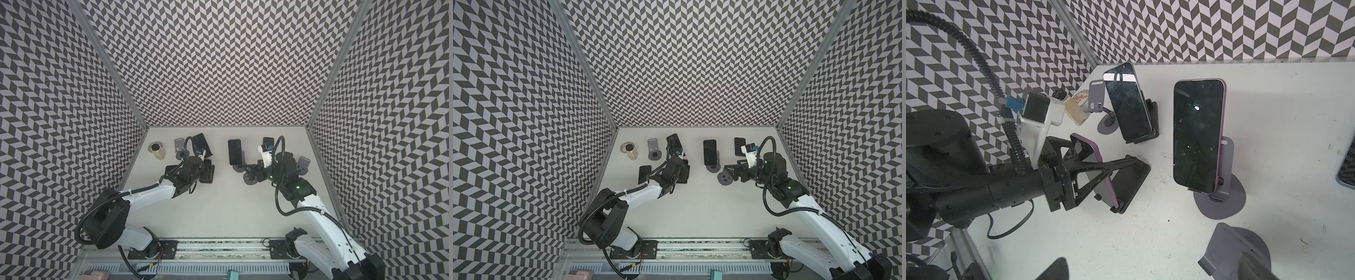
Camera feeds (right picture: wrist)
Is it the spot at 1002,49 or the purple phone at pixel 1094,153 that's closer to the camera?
the purple phone at pixel 1094,153
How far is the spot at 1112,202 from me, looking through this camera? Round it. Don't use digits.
thirty-seven centimetres
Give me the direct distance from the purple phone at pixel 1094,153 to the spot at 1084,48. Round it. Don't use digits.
sixty-two centimetres
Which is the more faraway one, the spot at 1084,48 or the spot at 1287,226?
the spot at 1084,48
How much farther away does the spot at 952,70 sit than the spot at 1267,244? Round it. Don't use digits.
thirty-one centimetres
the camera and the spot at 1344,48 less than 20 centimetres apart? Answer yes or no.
no
